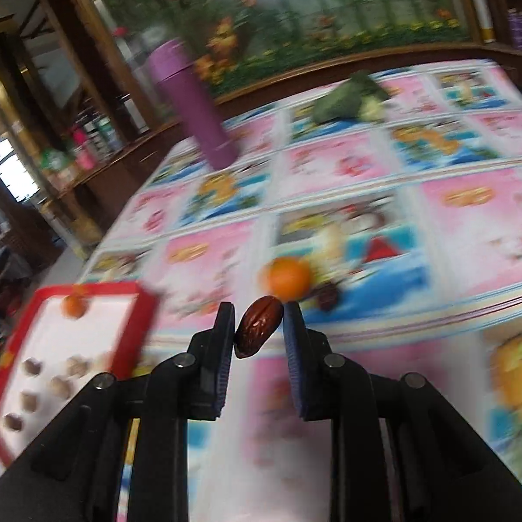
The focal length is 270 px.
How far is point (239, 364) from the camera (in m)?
0.171
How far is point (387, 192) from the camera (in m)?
0.230
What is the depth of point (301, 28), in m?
0.939
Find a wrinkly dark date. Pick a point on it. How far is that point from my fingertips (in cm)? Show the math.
Where the fingertips would meet: at (258, 317), depth ~ 12.9 cm
Wrinkly dark date: at (261, 320), depth ~ 11.4 cm
Forward = object depth - fingertip depth = 11.4 - 12.9 = -1.5 cm
Right of the fingertips ~ 0.1 cm
Down from the fingertips ~ -0.3 cm
Distance = sqrt(forward**2 + right**2 + down**2) = sqrt((-1.5)**2 + 0.1**2 + (-0.3)**2) = 1.5 cm
